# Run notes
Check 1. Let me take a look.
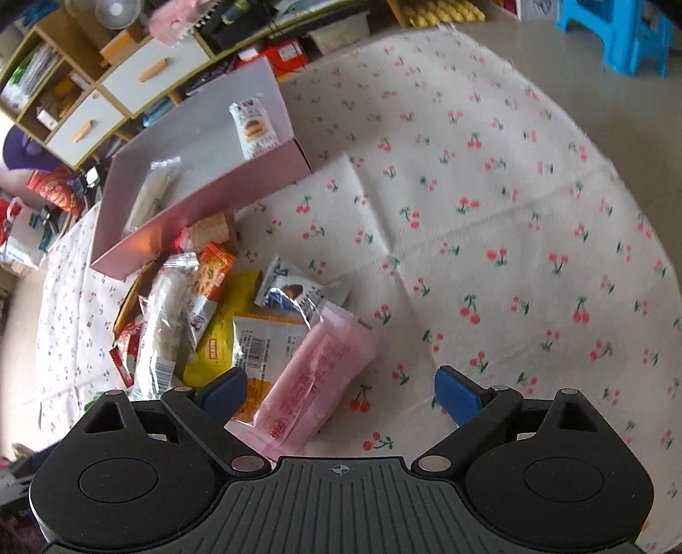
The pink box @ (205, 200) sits 248 mm from the camera.
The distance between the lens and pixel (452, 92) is 246 mm.
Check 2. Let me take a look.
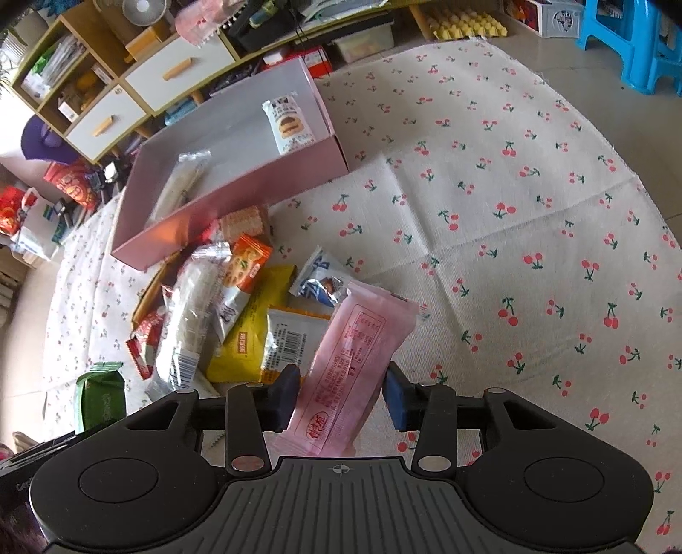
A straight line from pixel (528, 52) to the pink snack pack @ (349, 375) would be 1218 mm long.
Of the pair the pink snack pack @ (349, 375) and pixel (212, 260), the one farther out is pixel (212, 260).
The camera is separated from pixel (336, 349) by 122 mm.
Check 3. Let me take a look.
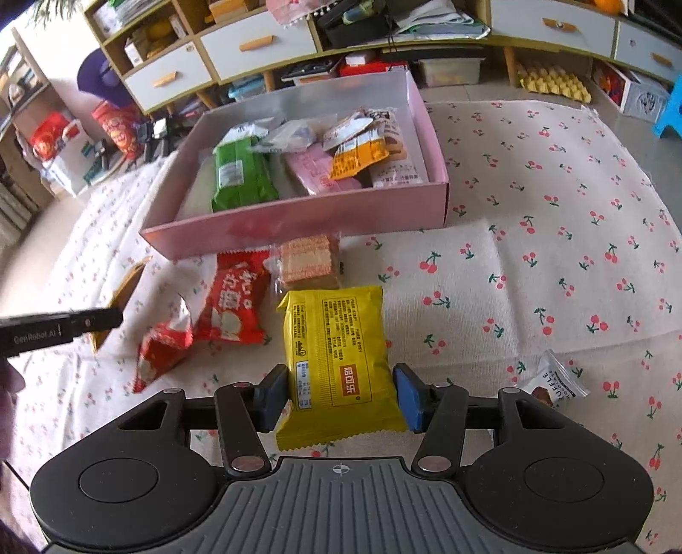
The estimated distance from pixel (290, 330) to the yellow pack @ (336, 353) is 23 mm.
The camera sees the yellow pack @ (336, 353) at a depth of 131 mm.
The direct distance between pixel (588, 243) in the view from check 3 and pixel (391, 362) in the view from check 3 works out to 179 mm.
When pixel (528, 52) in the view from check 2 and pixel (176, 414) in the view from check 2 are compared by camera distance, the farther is pixel (528, 52) in the view from check 2.
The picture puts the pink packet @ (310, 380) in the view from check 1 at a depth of 172 mm.
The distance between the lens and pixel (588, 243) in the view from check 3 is 189 mm.
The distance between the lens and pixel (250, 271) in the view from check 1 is 233 mm.
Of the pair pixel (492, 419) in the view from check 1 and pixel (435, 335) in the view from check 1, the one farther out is pixel (435, 335) in the view from check 1.
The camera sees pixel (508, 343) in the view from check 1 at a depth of 171 mm.
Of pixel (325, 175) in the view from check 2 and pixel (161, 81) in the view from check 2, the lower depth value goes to pixel (325, 175) in the view from check 2.
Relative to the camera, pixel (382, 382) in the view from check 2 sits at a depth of 119 mm.
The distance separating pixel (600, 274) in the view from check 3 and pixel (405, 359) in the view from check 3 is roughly 160 mm.
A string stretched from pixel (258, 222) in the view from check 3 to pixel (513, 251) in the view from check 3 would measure 187 mm.
